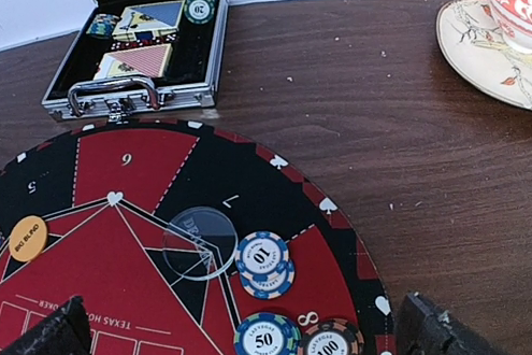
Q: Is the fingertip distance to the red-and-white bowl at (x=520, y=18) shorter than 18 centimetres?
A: no
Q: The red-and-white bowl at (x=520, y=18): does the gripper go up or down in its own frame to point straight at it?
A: up
